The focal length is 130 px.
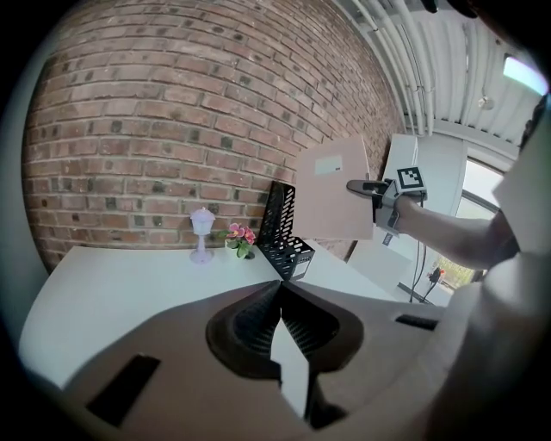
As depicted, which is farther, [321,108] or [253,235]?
[321,108]

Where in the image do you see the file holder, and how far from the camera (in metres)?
[282, 232], 0.487 metres

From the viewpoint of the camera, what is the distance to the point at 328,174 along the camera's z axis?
1.216 feet

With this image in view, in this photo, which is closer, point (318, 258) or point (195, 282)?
point (195, 282)

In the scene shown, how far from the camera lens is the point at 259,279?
41.1 cm

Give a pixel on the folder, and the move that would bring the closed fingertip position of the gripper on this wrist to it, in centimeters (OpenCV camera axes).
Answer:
(331,190), offset (15.2, -13.5, 24.5)

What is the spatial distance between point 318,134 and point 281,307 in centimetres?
70.2

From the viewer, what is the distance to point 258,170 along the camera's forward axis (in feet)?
1.578

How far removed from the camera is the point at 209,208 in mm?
437

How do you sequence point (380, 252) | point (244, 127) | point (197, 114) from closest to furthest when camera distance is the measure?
point (197, 114) < point (244, 127) < point (380, 252)

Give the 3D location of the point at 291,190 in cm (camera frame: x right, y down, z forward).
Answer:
(5.8, -11.1, 50.3)

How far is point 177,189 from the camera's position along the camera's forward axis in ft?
1.160

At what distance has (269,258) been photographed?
1.679 feet

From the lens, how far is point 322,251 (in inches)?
27.97

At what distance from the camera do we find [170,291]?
0.262 meters

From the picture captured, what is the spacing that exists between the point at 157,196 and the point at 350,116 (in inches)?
41.53

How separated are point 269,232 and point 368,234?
36.3 centimetres

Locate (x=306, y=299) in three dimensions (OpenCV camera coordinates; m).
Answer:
(0.019, 0.051, 0.073)

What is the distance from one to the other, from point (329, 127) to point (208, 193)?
66.2cm
